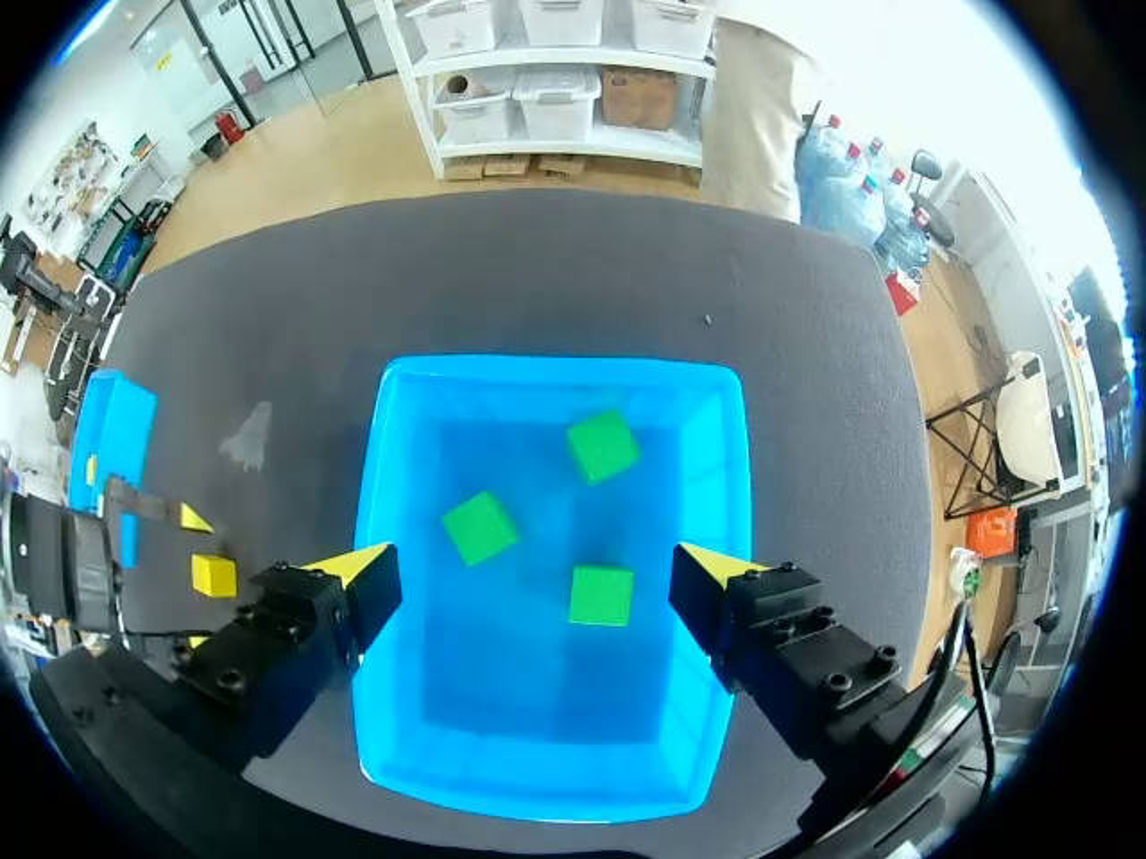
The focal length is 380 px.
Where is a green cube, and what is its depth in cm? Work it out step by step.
Location: (478, 527)
Opposite edges: (465, 503), (496, 554)
Size in the image = √((496 − 465)² + (554 − 503)²) = 60 px
Actual size ≈ 3.1 cm
Distance from the camera = focal length × actual size / size in the image = 380 × 3.1 / 60 = 19.6 cm
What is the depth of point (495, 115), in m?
1.016
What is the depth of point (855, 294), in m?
0.249
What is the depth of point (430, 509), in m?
0.215
